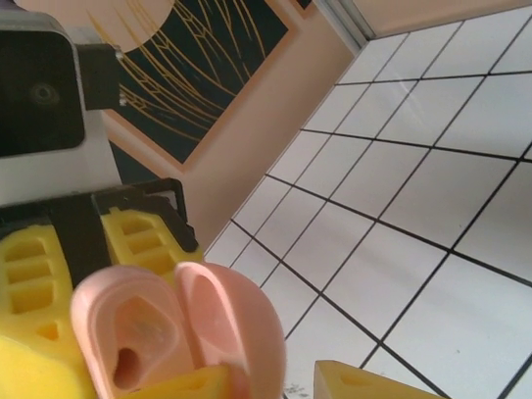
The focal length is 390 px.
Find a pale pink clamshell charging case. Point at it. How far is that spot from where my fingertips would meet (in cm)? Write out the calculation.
Where the fingertips would meet: pixel (272, 382), depth ≈ 9.3 cm
Pale pink clamshell charging case: pixel (143, 332), depth ≈ 8.9 cm
Forward = object depth - fingertip depth = 8.9 - 9.3 = -0.4 cm
Right of the fingertips ≈ -3.0 cm
Down from the fingertips ≈ -1.3 cm
Straight-line distance = √(forward² + right² + down²) = √((-0.4)² + (-3.0)² + (-1.3)²) = 3.3 cm
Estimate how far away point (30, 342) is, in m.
0.090
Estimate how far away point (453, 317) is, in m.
0.300
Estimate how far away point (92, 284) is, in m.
0.084
